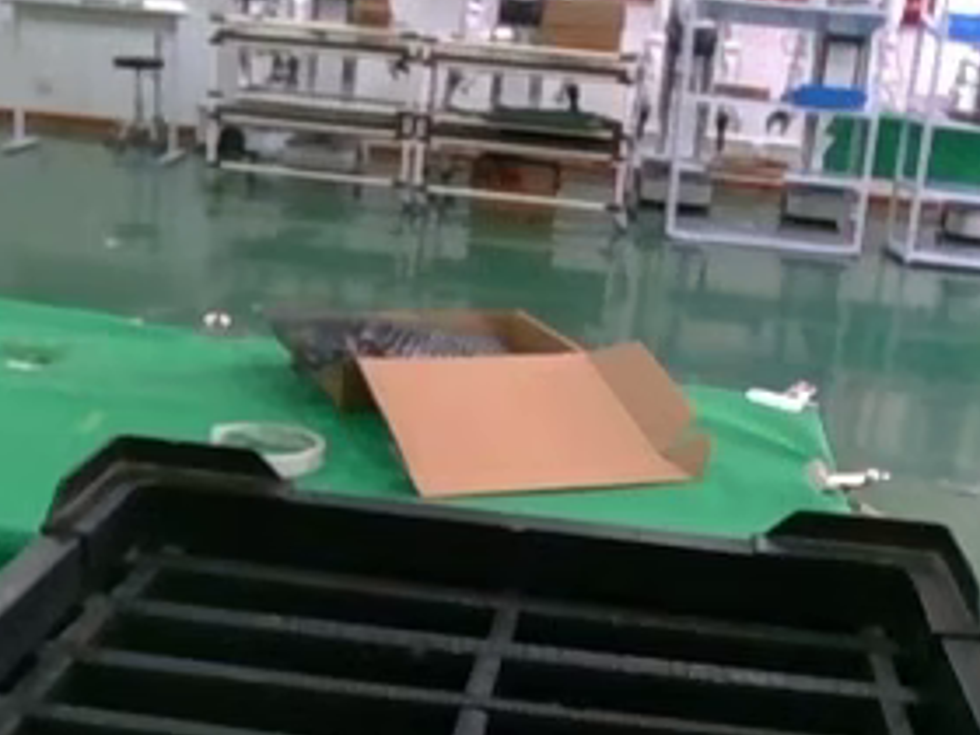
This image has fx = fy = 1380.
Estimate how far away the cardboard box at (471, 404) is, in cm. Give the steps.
Real size ≈ 26.8 cm
Edge pixels: (341, 404), (687, 404)
Size in pixels = 687 - 341 = 346 px
Depth = focal length × real size / size in pixels = 1380 × 26.8 / 346 = 106.9 cm
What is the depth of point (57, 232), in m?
5.04
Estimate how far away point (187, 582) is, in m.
0.52
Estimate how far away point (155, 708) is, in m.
0.44
